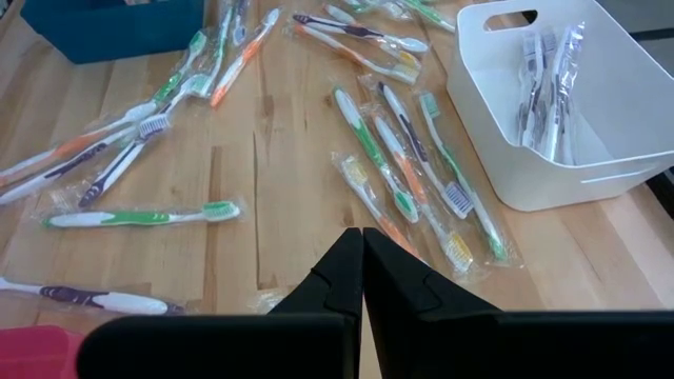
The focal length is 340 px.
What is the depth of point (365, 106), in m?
0.369
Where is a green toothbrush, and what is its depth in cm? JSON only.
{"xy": [221, 211], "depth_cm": 30.1}
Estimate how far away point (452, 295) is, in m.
0.064
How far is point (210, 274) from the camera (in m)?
0.282
